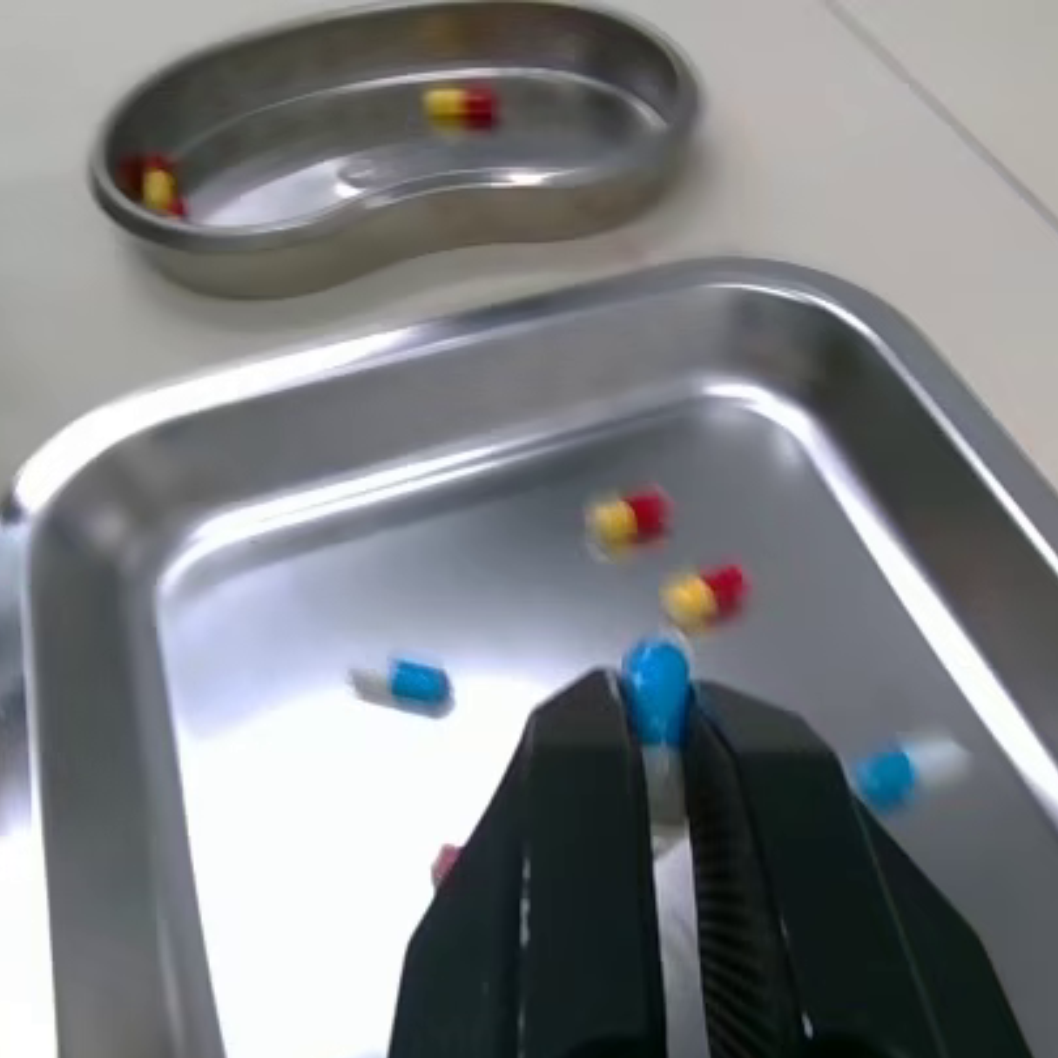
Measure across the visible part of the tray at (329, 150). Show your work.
Physical size ≈ 17.8 cm
Edges: (97, 198), (693, 77)
Size in the image = √((693 - 97)² + (198 - 77)²) = 608 px
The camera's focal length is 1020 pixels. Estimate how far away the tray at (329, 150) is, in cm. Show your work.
Depth = focal length × physical size / size in the image = 1020 × 17.8 / 608 = 29.9 cm
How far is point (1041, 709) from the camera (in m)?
0.20
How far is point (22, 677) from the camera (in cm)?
19.1
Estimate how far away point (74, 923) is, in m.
0.17
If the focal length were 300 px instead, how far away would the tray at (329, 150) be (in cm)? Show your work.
Depth = focal length × physical size / size in the image = 300 × 17.8 / 608 = 8.8 cm
